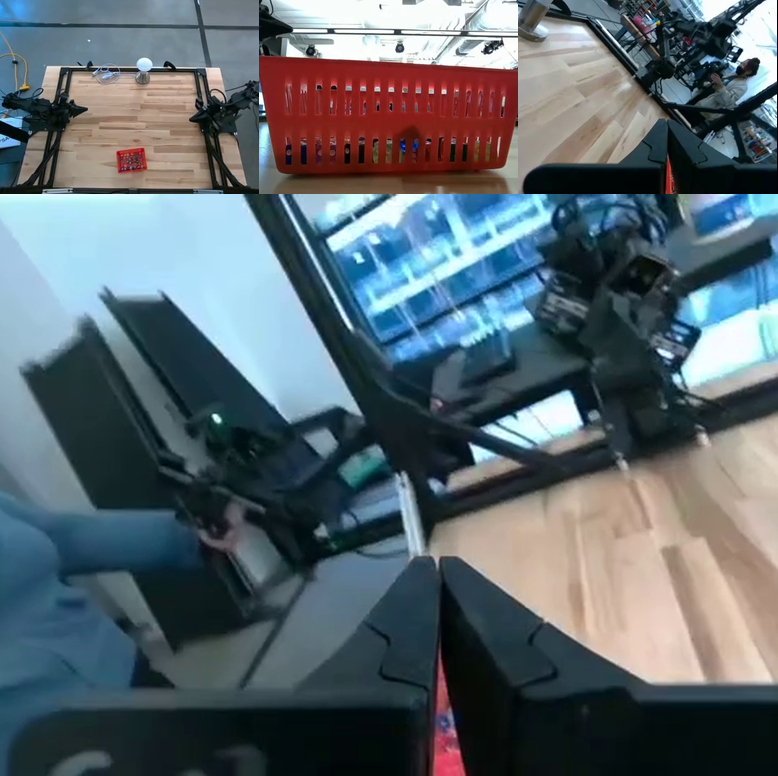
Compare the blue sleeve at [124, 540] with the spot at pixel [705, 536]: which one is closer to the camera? spot at pixel [705, 536]
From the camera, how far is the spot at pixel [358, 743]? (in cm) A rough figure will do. 4
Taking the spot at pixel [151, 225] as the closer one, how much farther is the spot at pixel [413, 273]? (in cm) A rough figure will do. 51
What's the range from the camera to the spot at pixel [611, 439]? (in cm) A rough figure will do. 77
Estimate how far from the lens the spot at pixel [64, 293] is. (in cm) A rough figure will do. 265
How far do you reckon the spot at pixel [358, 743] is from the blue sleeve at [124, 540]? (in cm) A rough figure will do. 96
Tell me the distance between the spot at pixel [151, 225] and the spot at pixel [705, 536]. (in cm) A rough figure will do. 297
